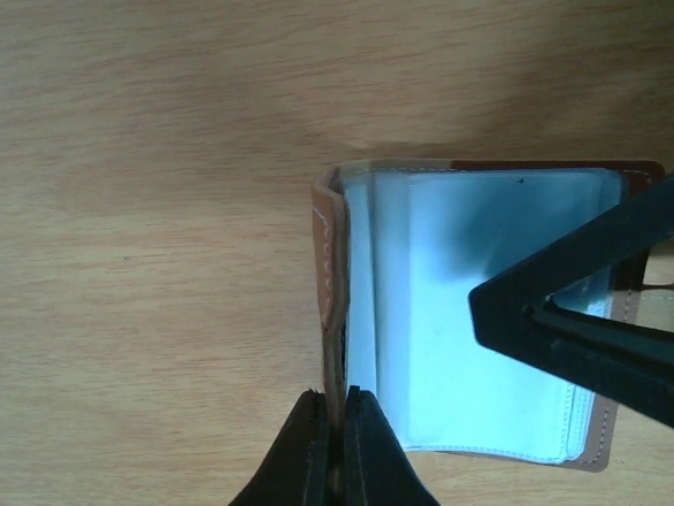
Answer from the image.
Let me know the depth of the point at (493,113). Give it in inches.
5.1 inches
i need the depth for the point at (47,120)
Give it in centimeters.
14.3 centimeters
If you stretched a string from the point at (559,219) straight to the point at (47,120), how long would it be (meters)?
0.161 meters
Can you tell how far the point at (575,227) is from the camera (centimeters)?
13.0 centimeters
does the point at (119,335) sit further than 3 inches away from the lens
Yes
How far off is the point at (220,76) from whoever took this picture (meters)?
0.134 meters
